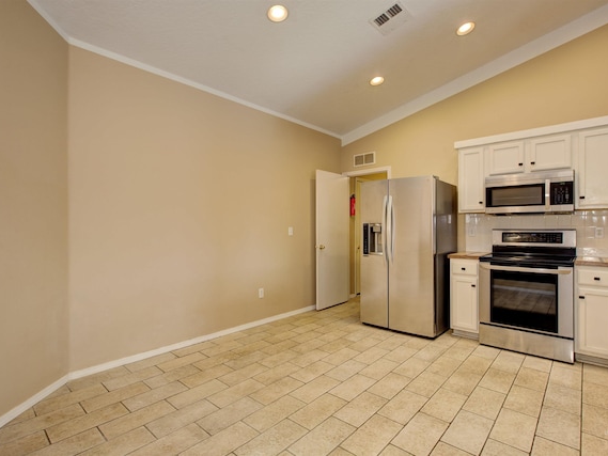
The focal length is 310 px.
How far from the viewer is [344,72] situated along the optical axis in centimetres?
342

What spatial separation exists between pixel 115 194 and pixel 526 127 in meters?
4.38

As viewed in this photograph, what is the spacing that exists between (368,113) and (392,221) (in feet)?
6.12

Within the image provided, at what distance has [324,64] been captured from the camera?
3242mm

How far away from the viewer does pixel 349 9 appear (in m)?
2.53

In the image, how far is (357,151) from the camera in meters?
5.11

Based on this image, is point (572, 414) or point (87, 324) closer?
point (572, 414)

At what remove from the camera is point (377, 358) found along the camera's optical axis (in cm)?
296

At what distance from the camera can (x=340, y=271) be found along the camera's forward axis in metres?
4.91

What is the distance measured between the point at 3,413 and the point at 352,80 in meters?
4.17

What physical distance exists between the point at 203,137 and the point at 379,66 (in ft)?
6.92

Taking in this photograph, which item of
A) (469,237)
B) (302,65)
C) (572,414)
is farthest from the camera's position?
(469,237)

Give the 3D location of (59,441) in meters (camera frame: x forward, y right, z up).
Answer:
(1.89, -1.45, -1.27)

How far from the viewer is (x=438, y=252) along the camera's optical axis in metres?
3.47

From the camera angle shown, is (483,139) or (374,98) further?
(374,98)

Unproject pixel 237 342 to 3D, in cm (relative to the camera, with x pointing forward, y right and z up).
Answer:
(342, -72, -125)

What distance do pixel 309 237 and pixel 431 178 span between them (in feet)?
6.53

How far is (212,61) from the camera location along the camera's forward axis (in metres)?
3.06

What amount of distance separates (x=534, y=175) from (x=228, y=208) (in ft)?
11.0

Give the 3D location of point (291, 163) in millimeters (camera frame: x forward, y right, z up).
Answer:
(4426, -174, 917)

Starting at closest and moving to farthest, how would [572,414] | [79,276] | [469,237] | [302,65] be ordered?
[572,414] < [79,276] < [302,65] < [469,237]

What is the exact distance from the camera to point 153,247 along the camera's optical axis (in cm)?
308

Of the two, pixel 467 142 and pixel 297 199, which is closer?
pixel 467 142
